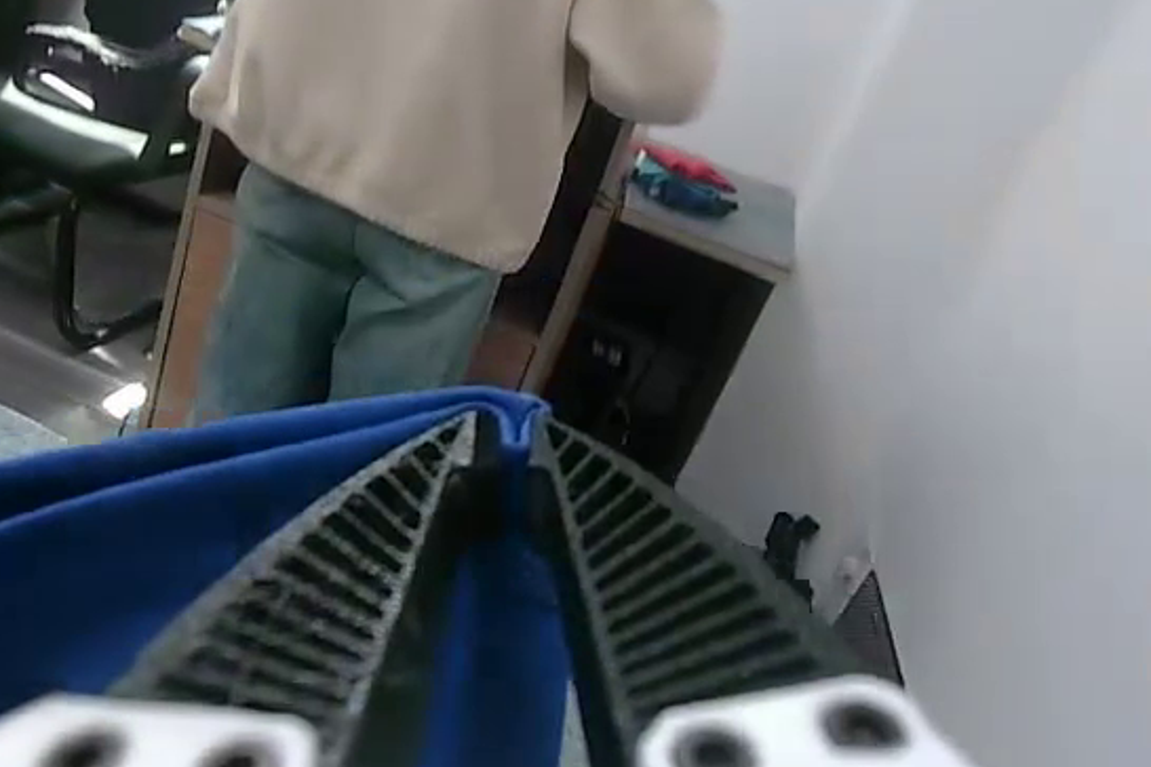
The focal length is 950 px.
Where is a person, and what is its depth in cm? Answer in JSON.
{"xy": [450, 24], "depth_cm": 97.7}
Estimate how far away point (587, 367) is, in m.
1.808
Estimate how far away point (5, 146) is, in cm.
184.5
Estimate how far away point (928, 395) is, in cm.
129.6
